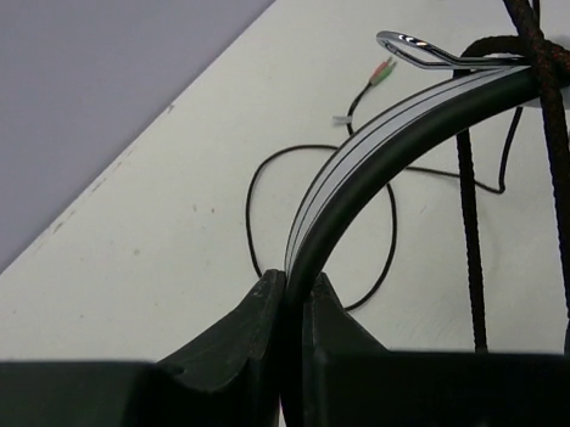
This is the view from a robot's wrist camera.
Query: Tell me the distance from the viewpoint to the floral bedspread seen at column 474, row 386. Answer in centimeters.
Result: I can't see the floral bedspread here.
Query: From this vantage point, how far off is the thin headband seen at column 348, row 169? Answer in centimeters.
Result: 12.3 centimetres
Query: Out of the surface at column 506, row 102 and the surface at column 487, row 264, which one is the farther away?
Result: the surface at column 487, row 264
